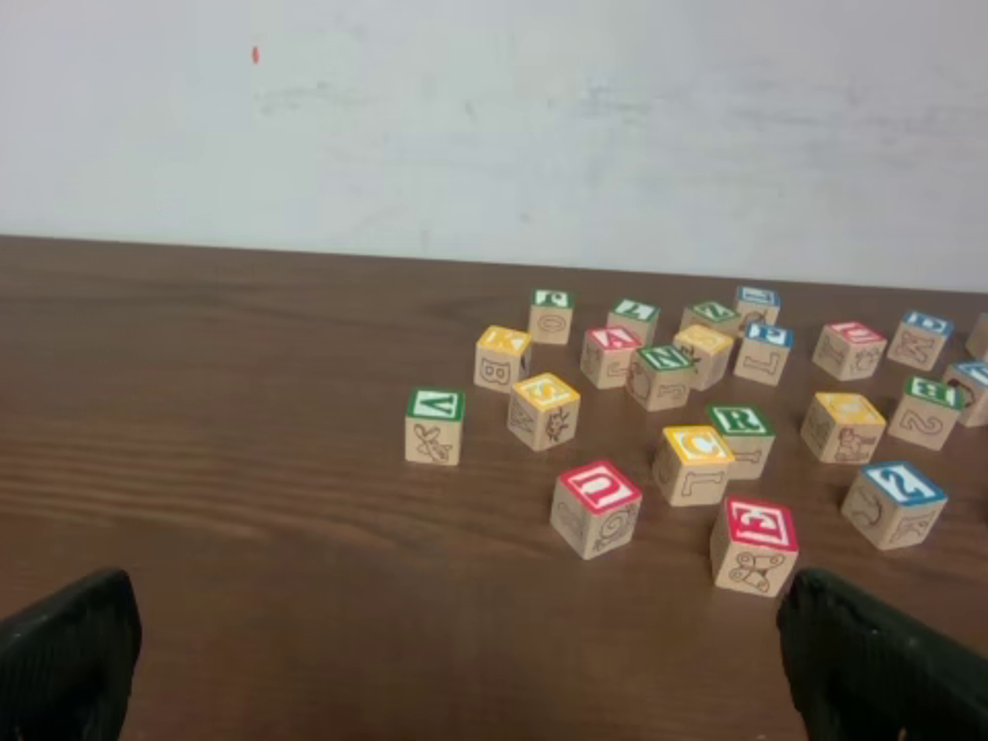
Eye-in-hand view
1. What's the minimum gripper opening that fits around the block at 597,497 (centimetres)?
4.4 centimetres.
